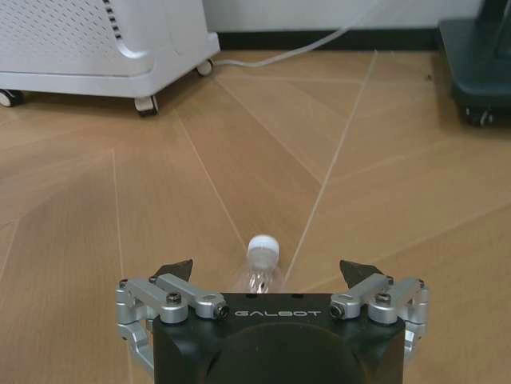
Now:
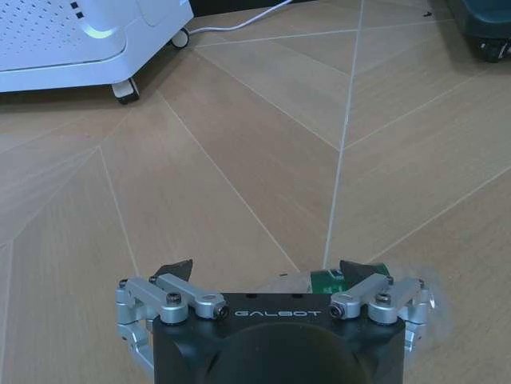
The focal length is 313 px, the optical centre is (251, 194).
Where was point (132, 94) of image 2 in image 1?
[151, 110]
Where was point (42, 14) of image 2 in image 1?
[87, 31]
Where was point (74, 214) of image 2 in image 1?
[78, 204]
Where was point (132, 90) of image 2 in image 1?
[152, 106]
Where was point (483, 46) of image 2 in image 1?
[468, 111]
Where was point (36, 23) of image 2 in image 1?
[81, 38]
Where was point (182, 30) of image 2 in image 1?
[207, 61]
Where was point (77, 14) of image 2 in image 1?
[116, 36]
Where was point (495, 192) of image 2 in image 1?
[451, 238]
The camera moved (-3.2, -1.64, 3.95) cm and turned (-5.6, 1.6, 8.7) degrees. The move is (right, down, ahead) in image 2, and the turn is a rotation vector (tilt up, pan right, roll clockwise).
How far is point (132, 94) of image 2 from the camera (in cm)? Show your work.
Same point in image 1: (151, 110)
Lens distortion: small
With the camera's turn undone = (151, 110) rotated by (5.6, -1.6, -8.7) degrees = (124, 93)
Parallax in x = 124 - 132 = -8 px, too small to triangulate
Depth ~ 60.9 cm
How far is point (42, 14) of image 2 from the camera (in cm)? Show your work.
Same point in image 1: (87, 31)
Lens distortion: small
With the camera's turn undone = (87, 31) rotated by (5.6, -1.6, -8.7) degrees = (39, 17)
Parallax in x = 39 - 42 = -3 px, too small to triangulate
Depth ~ 49.7 cm
